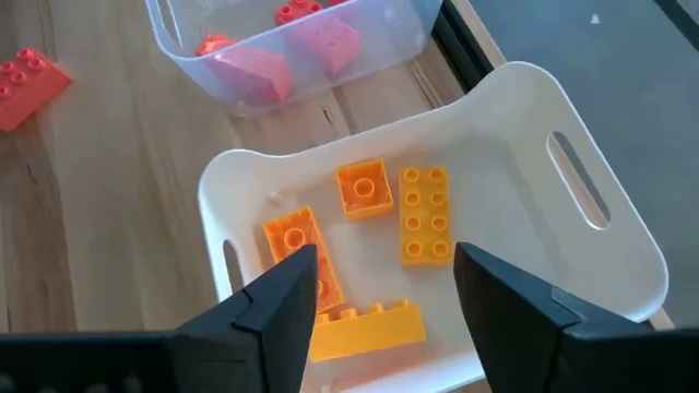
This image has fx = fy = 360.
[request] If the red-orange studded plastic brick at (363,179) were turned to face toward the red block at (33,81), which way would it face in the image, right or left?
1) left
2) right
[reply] 1
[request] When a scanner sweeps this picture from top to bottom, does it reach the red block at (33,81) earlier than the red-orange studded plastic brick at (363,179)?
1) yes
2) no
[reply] 1
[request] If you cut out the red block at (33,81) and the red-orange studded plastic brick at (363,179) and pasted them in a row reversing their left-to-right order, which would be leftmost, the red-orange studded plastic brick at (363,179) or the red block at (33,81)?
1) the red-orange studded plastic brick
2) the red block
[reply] 1
